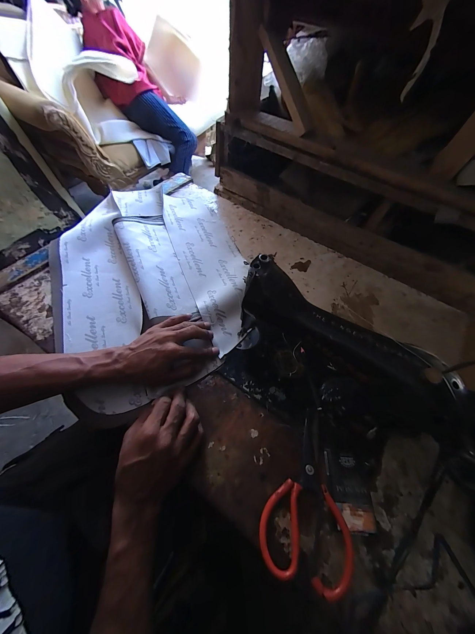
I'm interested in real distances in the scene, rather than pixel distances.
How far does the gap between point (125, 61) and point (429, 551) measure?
208.9cm

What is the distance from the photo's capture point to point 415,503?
0.33 metres

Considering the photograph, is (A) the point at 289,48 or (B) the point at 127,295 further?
(A) the point at 289,48

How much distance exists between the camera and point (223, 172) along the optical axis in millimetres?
706

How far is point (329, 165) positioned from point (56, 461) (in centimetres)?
85.5

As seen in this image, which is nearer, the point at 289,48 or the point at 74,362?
the point at 74,362

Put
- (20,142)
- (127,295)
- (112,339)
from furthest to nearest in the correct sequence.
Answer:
1. (20,142)
2. (127,295)
3. (112,339)

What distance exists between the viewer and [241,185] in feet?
2.31

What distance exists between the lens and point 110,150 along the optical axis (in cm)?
140.3

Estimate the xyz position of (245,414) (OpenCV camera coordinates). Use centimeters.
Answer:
(1.3, 16.0, 37.8)

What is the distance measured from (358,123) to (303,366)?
0.64m

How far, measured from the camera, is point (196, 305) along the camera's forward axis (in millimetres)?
468

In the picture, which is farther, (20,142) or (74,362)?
(20,142)

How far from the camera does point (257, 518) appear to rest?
0.30m

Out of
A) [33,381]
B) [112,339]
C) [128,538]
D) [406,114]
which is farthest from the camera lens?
[406,114]

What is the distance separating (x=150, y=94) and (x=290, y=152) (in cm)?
148.6

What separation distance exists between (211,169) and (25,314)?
2329 millimetres

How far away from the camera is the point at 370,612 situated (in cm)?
26.4

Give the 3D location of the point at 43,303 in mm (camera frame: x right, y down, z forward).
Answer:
(-383, -27, 454)

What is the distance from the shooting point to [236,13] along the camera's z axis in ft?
1.48

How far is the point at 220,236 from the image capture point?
58.7cm

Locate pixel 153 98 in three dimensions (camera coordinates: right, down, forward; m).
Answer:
(-0.533, -1.388, 1.463)

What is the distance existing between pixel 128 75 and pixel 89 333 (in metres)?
1.66
